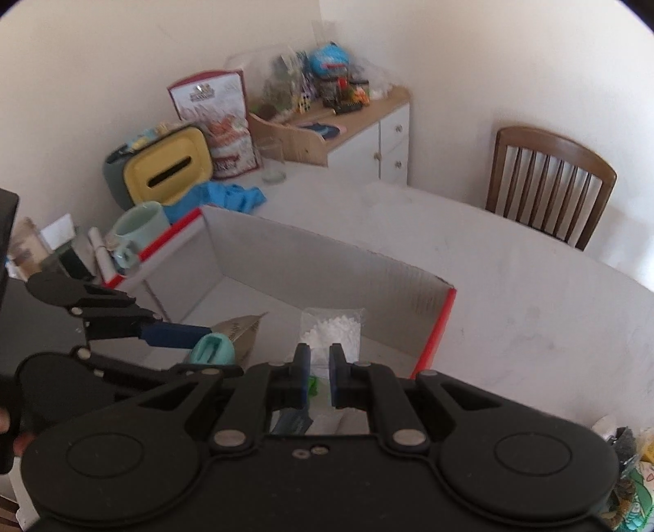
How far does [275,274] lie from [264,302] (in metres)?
0.047

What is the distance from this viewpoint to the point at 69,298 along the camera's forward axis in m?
0.144

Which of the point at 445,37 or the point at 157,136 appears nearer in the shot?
the point at 157,136

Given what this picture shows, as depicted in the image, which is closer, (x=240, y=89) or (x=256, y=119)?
(x=240, y=89)

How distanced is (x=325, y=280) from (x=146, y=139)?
0.418 m

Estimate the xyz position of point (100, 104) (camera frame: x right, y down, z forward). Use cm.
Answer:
(-47.3, -37.4, 44.4)

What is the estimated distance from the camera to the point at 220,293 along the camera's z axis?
0.377 metres

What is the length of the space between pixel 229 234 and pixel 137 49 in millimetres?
576

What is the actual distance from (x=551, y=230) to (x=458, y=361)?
0.964 m

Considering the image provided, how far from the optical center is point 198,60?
1.948 feet

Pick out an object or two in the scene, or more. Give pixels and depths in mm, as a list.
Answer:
- cluttered white side cabinet (368, 135): 749 mm
- yellow-lidded container (167, 167): 481 mm

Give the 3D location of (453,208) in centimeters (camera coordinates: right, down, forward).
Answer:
(22.0, -11.7, 46.1)

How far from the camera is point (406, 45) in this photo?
807 mm

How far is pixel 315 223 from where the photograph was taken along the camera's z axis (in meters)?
0.467

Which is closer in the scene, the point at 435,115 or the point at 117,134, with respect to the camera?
the point at 117,134

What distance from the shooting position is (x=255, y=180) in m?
0.591

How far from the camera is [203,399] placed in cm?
7.2

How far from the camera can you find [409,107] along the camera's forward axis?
974 millimetres
